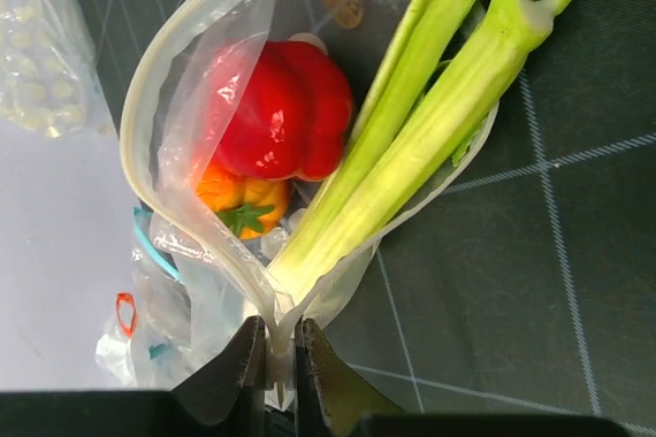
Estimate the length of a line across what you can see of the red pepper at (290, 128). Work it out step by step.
Physical size ≈ 6.6 cm
Endpoints: (267, 178), (325, 54)
Size in the image = sqrt((325 - 267)^2 + (178 - 54)^2) = 137 px
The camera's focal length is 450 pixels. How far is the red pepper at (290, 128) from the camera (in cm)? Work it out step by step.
Distance = focal length * physical size / size in the image = 450 * 6.6 / 137 = 21.7 cm
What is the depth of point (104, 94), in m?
0.695
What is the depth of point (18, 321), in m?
0.687
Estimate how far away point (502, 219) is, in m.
0.193
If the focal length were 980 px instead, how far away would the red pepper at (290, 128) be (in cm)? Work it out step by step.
Distance = focal length * physical size / size in the image = 980 * 6.6 / 137 = 47.2 cm
